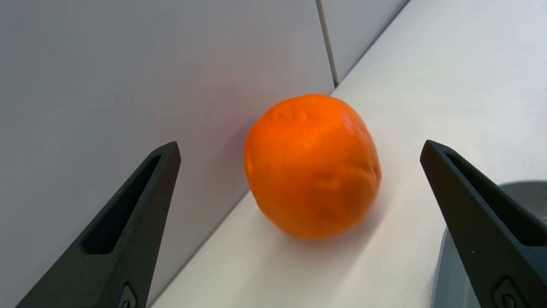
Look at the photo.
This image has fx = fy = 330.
How far does the camera sit from the orange at column 312, row 165? (Unit: mm) Leave out the unit.
154
camera to the surface at column 140, row 57 distance pls
(Unit: mm) Leave out the unit.
153
Guess how far the surface at column 295, row 259 is from the lens. (Unit: mm) Leave out the unit.
199
Next, the distance between the surface at column 370, row 171 and the orange at column 312, row 165. (Unit: mm) Leave out the unit.
34
For the surface at column 204, row 213 and the surface at column 370, row 171, whose distance to the camera is larger?
surface at column 204, row 213
Which has the larger distance to the camera, the surface at column 38, row 103 or the surface at column 285, row 56?
surface at column 285, row 56
depth from camera for the surface at column 320, row 279
(Unit: mm) Leave out the unit.
186
